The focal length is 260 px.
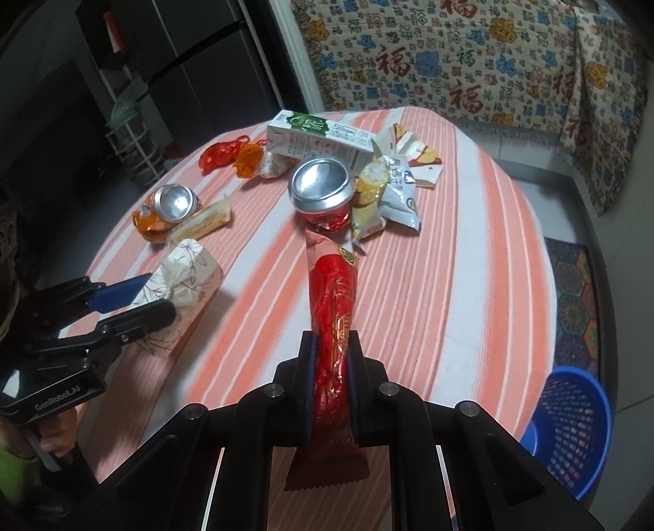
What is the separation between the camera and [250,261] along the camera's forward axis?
0.237m

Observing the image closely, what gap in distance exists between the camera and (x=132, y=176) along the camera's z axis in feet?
5.568

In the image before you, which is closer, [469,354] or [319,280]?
[319,280]

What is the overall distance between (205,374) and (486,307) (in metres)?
0.209

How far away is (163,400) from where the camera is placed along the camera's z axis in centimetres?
16.4

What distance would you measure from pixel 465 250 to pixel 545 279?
0.071 m

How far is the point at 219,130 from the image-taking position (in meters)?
1.138

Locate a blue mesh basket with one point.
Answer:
[571, 432]

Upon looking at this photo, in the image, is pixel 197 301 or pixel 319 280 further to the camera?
pixel 197 301

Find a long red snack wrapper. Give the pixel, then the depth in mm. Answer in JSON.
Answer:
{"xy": [333, 305], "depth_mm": 106}

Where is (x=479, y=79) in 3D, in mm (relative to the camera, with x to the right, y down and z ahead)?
(493, -607, 576)

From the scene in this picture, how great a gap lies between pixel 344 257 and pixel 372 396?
6.5 centimetres

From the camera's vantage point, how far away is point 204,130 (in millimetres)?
1163

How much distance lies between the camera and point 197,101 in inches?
39.61

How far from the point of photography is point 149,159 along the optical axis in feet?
5.398

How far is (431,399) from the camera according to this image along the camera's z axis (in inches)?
5.03

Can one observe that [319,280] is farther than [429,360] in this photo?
No

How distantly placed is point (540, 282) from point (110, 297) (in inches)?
12.06

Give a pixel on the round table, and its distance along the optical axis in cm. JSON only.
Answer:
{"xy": [478, 267], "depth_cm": 16.9}

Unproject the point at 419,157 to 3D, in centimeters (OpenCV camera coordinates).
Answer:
(10.0, -11.7, 25.4)
